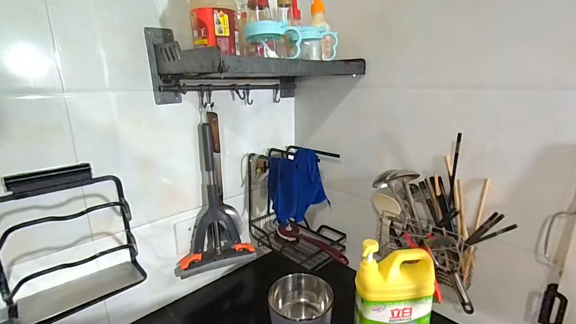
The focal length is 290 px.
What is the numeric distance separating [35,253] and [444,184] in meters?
0.813

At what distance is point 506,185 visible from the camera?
0.551 m

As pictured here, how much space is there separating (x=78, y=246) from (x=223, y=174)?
1.124 feet

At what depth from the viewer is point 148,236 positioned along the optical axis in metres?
0.697

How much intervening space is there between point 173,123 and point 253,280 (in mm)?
568

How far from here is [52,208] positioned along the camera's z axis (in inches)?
22.26

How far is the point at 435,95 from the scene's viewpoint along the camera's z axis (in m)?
0.613

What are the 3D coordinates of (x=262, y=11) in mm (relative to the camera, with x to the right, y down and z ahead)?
(-52, -316, 612)

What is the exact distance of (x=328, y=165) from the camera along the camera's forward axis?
889mm

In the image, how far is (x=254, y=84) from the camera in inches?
30.69

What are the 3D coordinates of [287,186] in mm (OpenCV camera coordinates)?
(0, 61, 715)

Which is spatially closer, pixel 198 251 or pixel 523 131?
pixel 523 131

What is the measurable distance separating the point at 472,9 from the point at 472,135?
0.231 metres

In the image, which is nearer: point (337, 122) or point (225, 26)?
point (225, 26)

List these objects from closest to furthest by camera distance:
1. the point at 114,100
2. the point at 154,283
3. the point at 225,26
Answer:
1. the point at 225,26
2. the point at 114,100
3. the point at 154,283

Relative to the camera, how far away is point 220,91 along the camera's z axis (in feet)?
2.408

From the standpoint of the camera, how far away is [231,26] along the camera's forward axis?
520 mm

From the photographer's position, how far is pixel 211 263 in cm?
73.7

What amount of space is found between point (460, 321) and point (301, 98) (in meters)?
0.689

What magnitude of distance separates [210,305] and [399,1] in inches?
36.24

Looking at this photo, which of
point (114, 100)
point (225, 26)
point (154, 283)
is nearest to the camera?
point (225, 26)

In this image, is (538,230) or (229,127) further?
(229,127)

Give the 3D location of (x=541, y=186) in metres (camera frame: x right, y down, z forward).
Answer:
(0.448, 0.043, 0.512)
